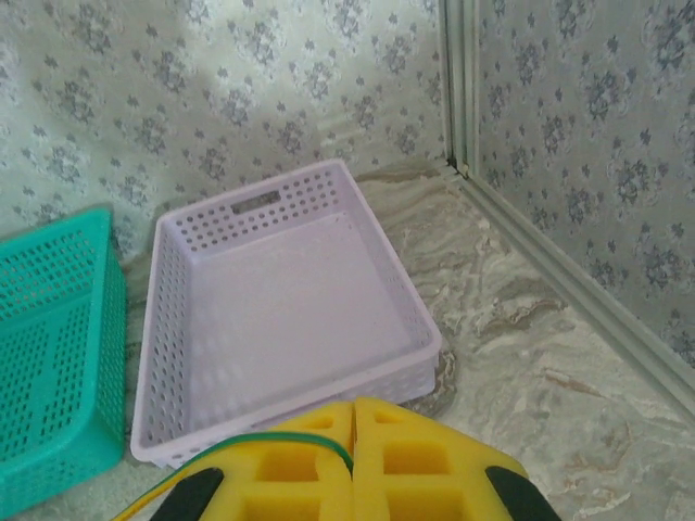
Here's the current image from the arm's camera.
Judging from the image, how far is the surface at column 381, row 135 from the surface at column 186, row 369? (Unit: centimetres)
About 43.0 cm.

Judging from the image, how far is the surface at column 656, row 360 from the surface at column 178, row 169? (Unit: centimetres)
About 59.7 cm.

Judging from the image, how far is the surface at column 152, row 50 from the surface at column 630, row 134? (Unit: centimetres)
About 51.7 cm.

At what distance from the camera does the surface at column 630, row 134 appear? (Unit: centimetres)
About 38.3 cm.

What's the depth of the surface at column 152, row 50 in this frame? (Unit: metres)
About 0.493 m.

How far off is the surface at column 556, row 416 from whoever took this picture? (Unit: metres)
About 0.354 m.

